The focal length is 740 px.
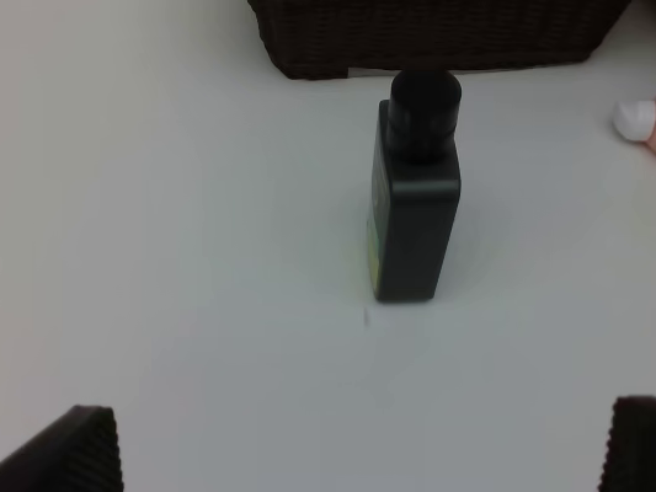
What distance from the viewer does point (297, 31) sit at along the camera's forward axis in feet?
1.600

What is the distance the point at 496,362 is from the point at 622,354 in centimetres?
7.1

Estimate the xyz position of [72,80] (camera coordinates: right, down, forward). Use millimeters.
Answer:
(-176, -114, 521)

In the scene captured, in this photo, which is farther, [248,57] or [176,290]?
[248,57]

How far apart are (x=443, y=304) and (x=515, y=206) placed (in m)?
0.091

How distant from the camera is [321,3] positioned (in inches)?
18.38

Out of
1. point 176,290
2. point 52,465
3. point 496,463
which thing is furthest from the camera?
point 176,290

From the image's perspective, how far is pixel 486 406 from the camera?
1.280 ft

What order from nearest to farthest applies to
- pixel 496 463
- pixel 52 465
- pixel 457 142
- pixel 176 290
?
pixel 52 465 → pixel 496 463 → pixel 176 290 → pixel 457 142

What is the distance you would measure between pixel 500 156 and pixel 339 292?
0.506 feet

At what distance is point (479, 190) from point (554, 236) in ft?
0.183

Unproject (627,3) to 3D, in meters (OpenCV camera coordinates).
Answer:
(0.200, -0.163, 0.501)

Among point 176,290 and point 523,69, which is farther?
point 523,69

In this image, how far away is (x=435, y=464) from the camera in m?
0.371

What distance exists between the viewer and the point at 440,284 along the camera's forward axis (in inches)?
17.10

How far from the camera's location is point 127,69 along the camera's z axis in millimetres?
530

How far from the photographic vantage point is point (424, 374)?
1.311ft

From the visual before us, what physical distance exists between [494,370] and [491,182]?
13.6 centimetres

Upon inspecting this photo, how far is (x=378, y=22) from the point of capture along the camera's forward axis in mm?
487

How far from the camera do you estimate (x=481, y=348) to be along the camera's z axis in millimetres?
411

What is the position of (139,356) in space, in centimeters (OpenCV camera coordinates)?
(-10.0, 5.9, 40.0)

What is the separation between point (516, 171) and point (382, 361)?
0.555 ft

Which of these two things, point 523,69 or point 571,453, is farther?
point 523,69
